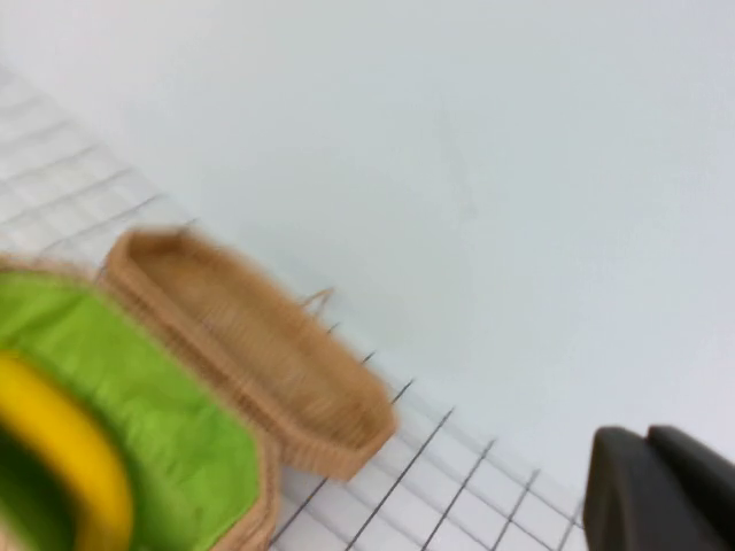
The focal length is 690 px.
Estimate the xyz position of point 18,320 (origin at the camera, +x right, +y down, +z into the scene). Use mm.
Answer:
(-219, 24, 451)

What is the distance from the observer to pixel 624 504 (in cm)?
9.2

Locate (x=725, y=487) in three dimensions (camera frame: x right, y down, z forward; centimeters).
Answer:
(4.9, 2.7, 9.2)

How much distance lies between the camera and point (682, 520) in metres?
0.085

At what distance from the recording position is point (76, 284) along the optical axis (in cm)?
48.4

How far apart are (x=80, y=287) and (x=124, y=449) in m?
0.124

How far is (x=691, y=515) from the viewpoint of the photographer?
0.283 ft

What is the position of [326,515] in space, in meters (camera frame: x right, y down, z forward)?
(-0.024, 0.183, 0.545)

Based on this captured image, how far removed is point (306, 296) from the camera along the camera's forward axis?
724mm

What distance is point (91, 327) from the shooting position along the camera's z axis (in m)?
0.471

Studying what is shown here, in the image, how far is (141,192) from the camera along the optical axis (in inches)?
31.60

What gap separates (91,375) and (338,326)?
30.6cm

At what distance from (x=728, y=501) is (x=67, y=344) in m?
0.437

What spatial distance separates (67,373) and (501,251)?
0.348 m

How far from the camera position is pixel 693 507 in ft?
0.293

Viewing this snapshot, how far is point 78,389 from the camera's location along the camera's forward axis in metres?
0.437
